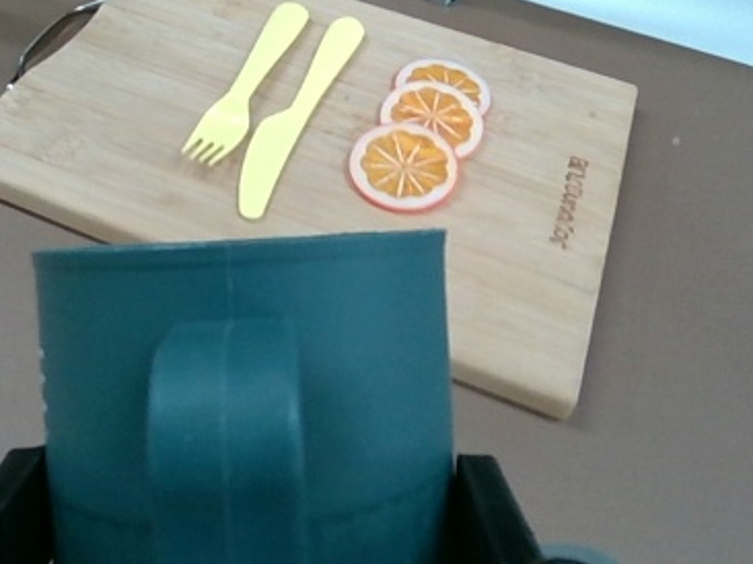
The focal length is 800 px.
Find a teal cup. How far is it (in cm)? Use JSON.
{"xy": [247, 394], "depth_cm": 10.4}
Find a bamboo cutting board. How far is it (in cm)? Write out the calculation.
Pixel: (79, 143)
Opposite edges: (56, 54), (603, 255)
Apparent size = √((603 - 56)² + (255 - 54)²) = 583 px
True size ≈ 31.9 cm
Distance = focal length · true size / apparent size = 800 · 31.9 / 583 = 43.8 cm
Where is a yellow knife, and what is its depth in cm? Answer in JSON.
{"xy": [280, 128], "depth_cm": 42.9}
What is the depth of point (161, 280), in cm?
11.7
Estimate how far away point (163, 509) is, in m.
0.10
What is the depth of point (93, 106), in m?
0.43
